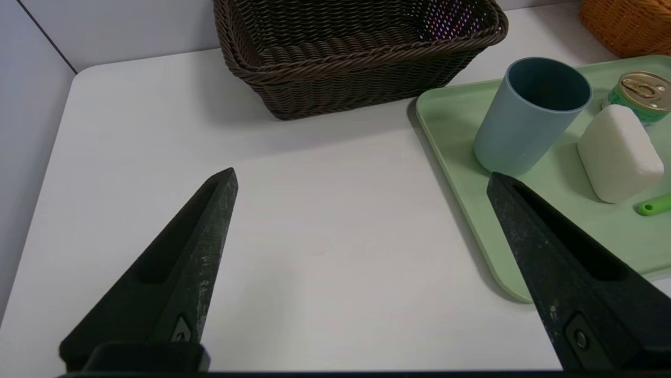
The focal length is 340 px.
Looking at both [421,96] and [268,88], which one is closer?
[268,88]

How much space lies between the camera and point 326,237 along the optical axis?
0.328 metres

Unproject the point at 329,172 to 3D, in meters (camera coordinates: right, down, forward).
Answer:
(-0.006, -0.020, 0.368)

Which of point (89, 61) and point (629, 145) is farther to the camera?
point (89, 61)

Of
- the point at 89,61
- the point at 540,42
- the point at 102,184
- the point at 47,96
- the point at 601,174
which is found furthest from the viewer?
the point at 540,42

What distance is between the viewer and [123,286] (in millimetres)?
71

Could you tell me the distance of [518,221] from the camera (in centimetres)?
10.4

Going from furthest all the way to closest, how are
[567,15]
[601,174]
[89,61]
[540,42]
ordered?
[567,15] → [540,42] → [89,61] → [601,174]

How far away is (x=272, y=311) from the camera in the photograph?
29.0 cm

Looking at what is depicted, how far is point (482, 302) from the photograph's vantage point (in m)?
0.293

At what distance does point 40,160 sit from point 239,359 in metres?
0.329

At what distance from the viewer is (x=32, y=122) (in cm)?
37.8

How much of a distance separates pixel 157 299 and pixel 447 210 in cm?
31.3

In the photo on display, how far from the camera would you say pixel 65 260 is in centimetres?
31.5

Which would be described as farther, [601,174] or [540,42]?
[540,42]

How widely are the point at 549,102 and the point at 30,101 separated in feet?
1.829

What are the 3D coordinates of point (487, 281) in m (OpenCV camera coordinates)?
(0.138, 0.081, 0.304)

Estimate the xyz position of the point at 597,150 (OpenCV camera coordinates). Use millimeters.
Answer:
(269, -41, 342)

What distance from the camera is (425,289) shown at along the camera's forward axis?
0.300 metres

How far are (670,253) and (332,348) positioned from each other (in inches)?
12.91

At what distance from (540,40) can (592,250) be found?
21.21 inches

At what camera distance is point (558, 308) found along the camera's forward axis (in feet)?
0.277

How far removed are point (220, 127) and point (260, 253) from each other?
0.569ft
